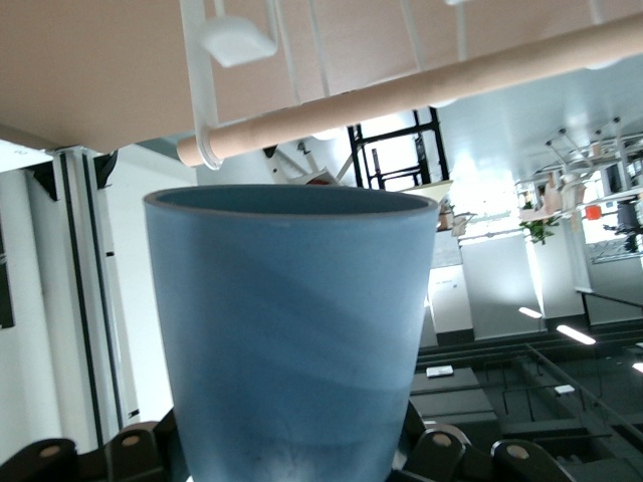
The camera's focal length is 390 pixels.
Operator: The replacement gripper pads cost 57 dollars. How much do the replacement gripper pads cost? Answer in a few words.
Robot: 57 dollars
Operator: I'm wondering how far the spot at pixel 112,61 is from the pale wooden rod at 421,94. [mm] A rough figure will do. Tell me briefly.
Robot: Estimated: 353 millimetres.
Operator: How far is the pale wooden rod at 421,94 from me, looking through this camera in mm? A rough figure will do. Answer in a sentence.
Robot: The depth is 151 millimetres.
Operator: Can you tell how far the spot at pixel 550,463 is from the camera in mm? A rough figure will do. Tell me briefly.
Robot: Depth: 97 millimetres.
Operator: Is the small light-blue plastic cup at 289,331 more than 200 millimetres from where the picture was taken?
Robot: no
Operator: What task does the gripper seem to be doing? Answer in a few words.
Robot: Holding a cup
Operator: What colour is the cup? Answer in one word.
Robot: Blue
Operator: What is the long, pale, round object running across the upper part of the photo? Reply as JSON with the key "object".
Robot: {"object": "wooden rod"}
